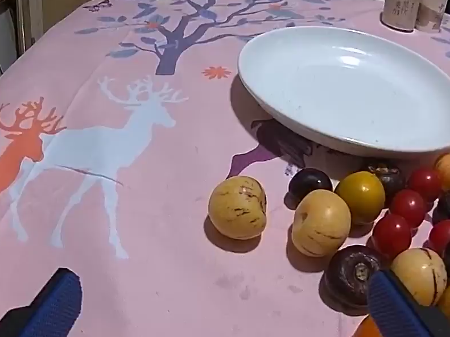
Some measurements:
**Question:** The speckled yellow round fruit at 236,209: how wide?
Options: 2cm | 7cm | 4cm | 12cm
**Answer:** 4cm

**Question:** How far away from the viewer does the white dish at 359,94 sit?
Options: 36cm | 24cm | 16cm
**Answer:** 36cm

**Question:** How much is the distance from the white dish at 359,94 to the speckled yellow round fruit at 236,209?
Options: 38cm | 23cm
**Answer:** 23cm

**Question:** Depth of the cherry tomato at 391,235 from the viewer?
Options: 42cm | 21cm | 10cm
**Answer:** 21cm

